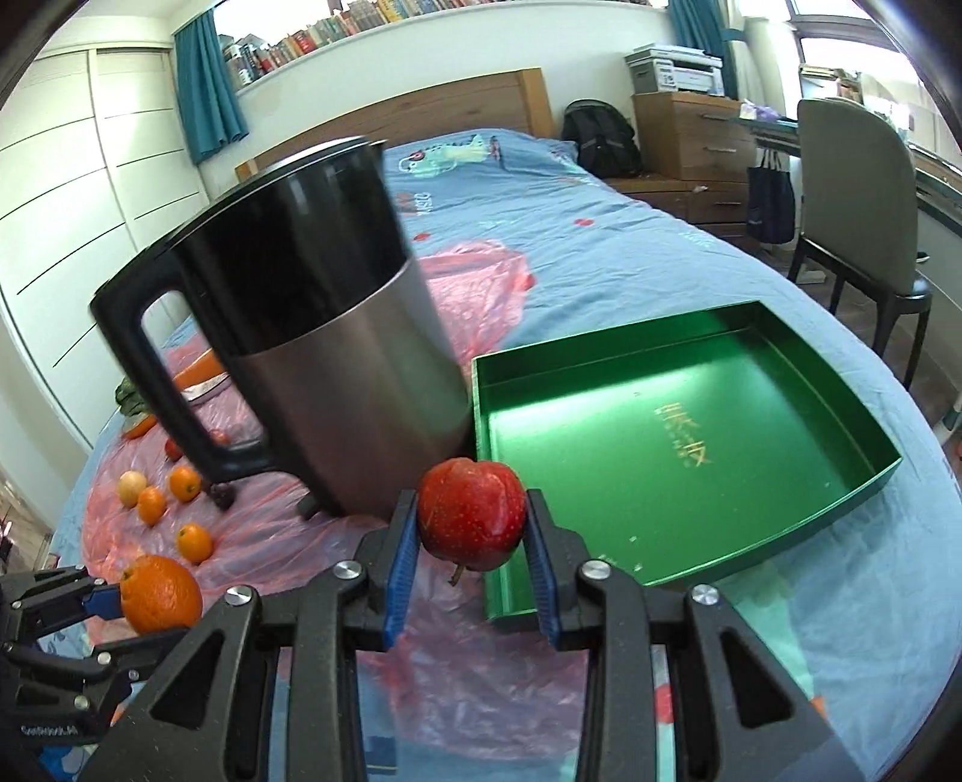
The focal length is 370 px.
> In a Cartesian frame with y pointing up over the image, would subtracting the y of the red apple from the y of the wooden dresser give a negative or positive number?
Positive
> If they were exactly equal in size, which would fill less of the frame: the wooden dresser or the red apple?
The wooden dresser
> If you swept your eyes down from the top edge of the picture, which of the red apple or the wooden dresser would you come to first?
The wooden dresser
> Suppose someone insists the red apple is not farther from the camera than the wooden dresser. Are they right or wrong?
Right
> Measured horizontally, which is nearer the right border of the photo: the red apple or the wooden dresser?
The wooden dresser
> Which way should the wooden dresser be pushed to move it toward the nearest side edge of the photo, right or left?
Right
